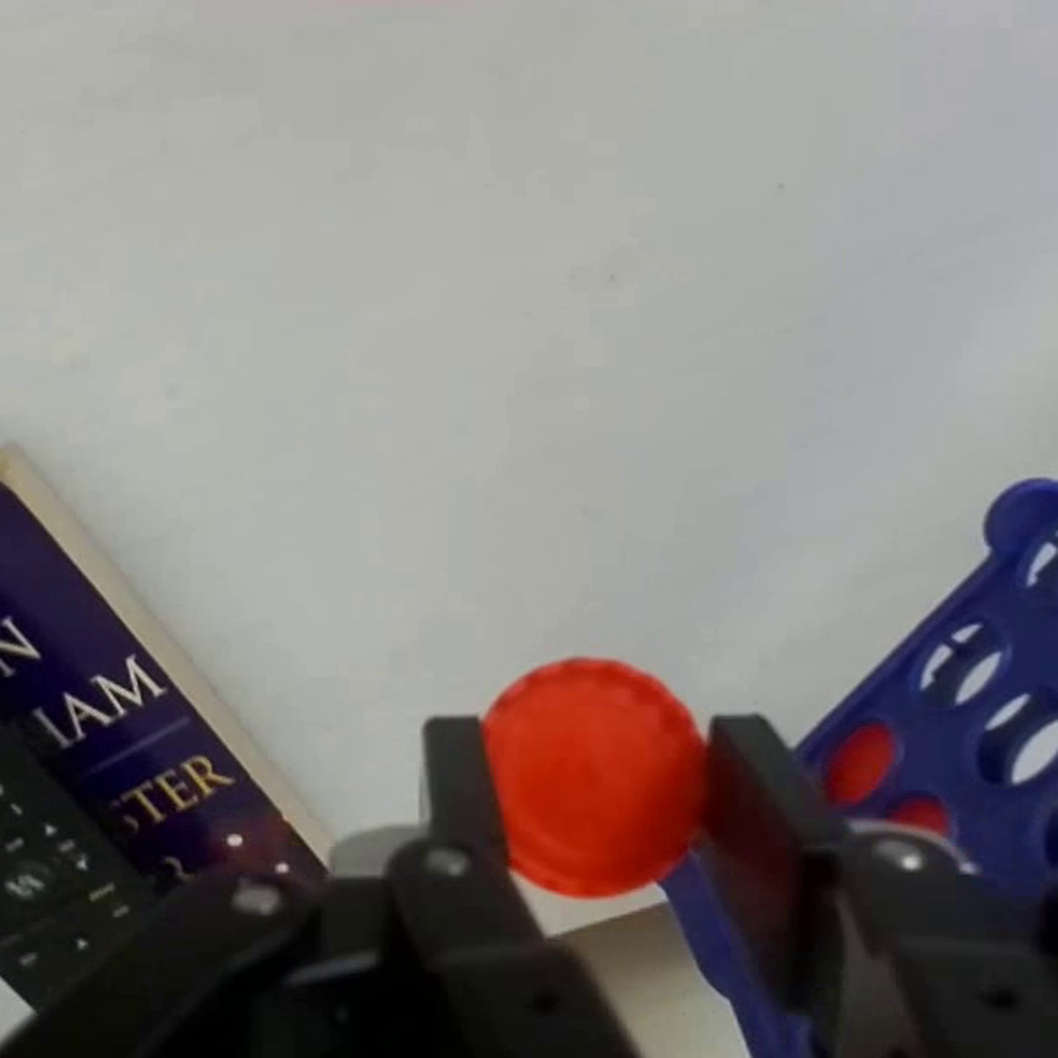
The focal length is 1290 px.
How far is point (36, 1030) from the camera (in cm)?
10.1
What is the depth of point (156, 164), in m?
0.311
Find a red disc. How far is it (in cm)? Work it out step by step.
Position in the image: (586, 729)
Edge pixels: (577, 660), (625, 890)
Span in the image = sqrt((625 - 577)^2 + (890 - 660)^2) = 235 px
True span ≈ 2.9 cm
Distance from the camera = focal length * true span / span in the image = 1290 * 2.9 / 235 = 15.9 cm
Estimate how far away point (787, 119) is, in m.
0.313
